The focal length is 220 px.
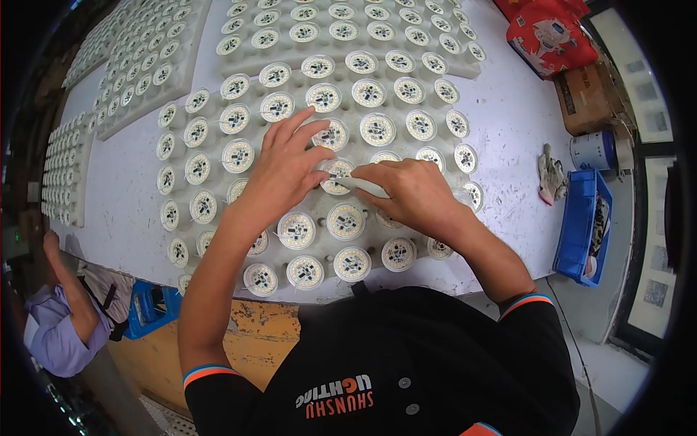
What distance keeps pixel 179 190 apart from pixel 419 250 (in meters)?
0.455

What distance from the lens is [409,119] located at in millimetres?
320

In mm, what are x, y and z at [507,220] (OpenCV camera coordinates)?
(386, 7, 427)

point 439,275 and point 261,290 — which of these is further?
point 439,275

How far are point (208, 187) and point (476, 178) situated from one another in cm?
52.6

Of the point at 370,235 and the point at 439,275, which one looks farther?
the point at 439,275

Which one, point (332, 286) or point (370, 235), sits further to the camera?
point (332, 286)

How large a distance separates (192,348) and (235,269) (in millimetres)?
121

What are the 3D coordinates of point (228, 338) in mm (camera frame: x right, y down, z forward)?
(-765, 798, 1168)

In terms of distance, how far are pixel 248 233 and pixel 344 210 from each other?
0.141m

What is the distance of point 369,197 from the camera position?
26.1cm

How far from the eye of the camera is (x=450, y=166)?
0.370 meters

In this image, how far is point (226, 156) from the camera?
0.300m

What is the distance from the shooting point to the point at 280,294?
0.391 metres

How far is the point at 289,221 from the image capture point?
1.028ft

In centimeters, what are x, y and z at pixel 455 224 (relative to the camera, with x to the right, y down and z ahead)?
(12.0, 0.8, 21.9)

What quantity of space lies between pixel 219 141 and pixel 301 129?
0.192m

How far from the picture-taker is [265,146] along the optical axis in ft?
0.836

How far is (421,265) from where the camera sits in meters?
0.416

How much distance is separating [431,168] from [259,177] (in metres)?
0.194

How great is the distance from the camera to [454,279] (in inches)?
16.57
